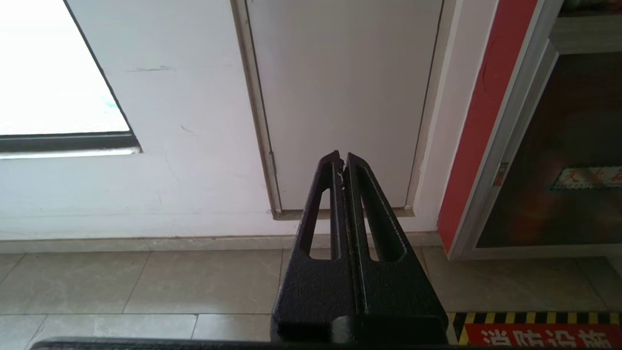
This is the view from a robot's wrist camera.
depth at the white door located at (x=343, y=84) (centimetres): 96.8
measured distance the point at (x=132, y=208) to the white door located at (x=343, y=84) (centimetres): 96.2
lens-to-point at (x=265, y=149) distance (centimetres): 112.2
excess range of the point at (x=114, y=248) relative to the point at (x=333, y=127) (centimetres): 35.3
